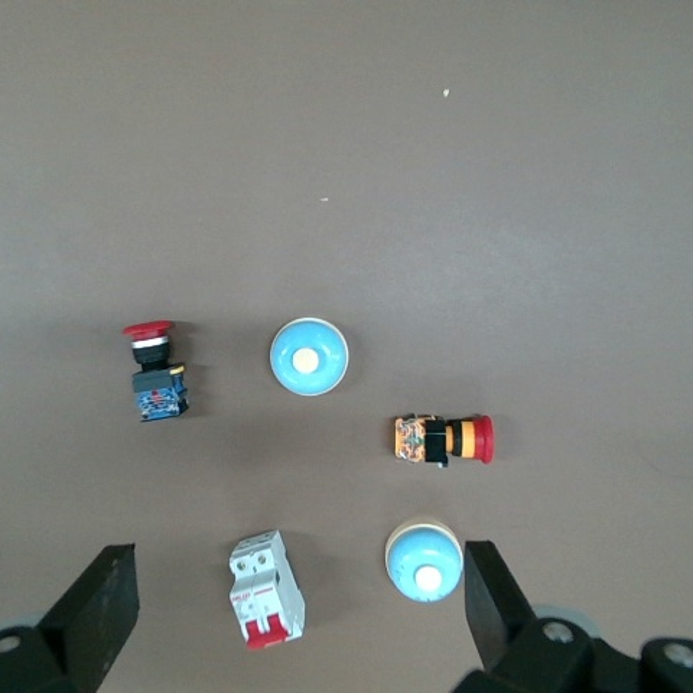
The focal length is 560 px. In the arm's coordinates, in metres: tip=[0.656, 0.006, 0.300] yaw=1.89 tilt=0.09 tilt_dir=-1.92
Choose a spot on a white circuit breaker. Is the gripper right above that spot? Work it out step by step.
White circuit breaker: at (267, 602)
Spot straight below the gripper: (345, 397)
Error right in the picture ~ -0.057 m
Error up in the picture ~ -0.147 m
Picture right, in the arm's axes = (cos(yaw), sin(yaw)) = (cos(1.89), sin(1.89)) = (-0.314, 0.949)
Picture up, in the arm's axes = (-sin(yaw), cos(yaw)) = (-0.949, -0.314)
Move = error right * picture right + error up * picture up = -0.057 * (-0.314, 0.949) + (-0.147) * (-0.949, -0.314) = (0.157, -0.008) m
New position = tip + move = (0.656, 0.006) + (0.157, -0.008) = (0.813, -0.002) m
Distance to move = sqrt(0.157**2 + (-0.008)**2) = 0.157 m
Lined up (within 0.02 m)? 0.157 >= 0.02, so no
